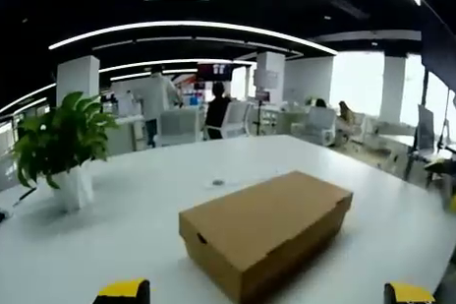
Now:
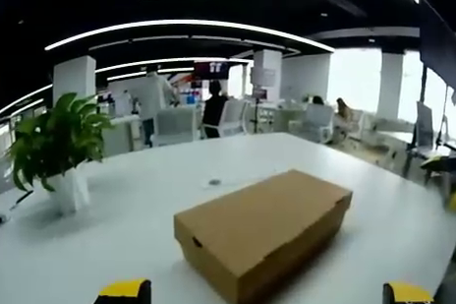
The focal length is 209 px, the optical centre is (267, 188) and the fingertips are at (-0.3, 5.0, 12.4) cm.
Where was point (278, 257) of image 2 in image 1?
[281, 253]
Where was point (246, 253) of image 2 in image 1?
[249, 250]
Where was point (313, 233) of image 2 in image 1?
[313, 233]
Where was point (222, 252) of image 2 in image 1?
[226, 248]
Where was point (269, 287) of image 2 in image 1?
[271, 283]
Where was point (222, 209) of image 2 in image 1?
[225, 207]
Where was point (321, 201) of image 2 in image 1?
[323, 201]
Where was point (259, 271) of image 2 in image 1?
[262, 267]
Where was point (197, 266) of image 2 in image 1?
[200, 262]
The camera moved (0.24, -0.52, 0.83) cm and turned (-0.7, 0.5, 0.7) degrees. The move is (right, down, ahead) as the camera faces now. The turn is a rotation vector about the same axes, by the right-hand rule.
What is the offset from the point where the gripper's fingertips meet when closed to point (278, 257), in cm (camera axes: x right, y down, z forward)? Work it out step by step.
Same point in image 1: (281, 253)
Lens distortion: small
Without the rotation = (281, 253) rotated by (0.7, -0.5, -0.7) degrees = (280, 250)
Parallax in y = 250 - 257 = -7 px, too small to triangulate
Depth: about 25.5 cm
Right of the camera: about 1.4 cm
Down from the camera: about 8.7 cm
Offset = (right, down, depth) - fingertips = (1.4, 8.7, 25.5) - (-0.3, 5.0, 12.4) = (1.7, 3.7, 13.1) cm
Between the fingers? no
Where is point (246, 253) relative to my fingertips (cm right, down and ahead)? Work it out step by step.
Same point in image 1: (249, 250)
Lens distortion: small
Without the rotation = (249, 250) rotated by (0.7, -0.5, -0.7) degrees = (248, 248)
Parallax in y = 248 - 253 = -5 px, too small to triangulate
Depth: about 23.4 cm
Right of the camera: about -2.5 cm
Down from the camera: about 7.6 cm
Offset = (right, down, depth) - fingertips = (-2.5, 7.6, 23.4) - (-0.3, 5.0, 12.4) = (-2.2, 2.6, 11.0) cm
Between the fingers? no
